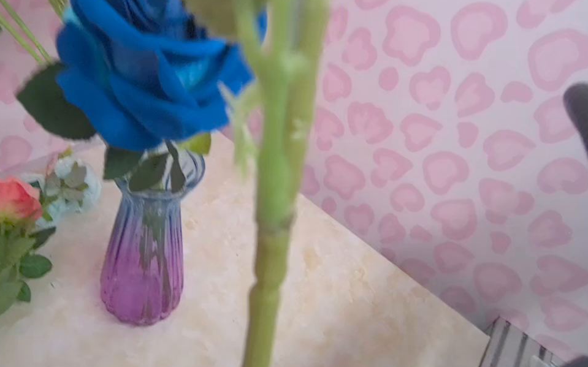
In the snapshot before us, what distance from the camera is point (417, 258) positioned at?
798 mm

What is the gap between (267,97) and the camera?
0.071 metres

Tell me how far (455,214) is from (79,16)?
2.332 ft

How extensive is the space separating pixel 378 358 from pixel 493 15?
0.473m

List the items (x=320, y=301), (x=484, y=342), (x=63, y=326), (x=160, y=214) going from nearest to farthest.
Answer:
(x=160, y=214) → (x=63, y=326) → (x=320, y=301) → (x=484, y=342)

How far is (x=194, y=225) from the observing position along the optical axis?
660 millimetres

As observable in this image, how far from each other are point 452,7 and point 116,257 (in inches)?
22.16

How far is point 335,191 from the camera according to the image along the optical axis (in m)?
0.849

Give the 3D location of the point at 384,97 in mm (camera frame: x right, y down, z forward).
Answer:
(147, -134, 736)

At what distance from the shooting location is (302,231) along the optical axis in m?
0.736

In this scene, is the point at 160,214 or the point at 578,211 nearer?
the point at 160,214

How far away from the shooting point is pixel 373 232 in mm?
832

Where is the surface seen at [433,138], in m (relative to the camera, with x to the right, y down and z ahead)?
(0.222, -0.066, 0.715)

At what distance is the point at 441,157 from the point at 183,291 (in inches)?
18.21

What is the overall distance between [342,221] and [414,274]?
167 mm

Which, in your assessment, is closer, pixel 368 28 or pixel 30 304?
pixel 30 304

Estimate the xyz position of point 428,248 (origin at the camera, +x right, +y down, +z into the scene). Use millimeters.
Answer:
(240, 114, 781)

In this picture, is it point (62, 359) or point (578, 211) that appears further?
point (578, 211)

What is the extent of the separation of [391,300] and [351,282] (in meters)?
0.070

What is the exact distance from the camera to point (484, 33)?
0.631 metres

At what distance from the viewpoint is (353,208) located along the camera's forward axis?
2.750 ft

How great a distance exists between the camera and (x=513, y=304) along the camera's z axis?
0.730m

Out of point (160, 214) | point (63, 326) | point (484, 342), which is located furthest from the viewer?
point (484, 342)
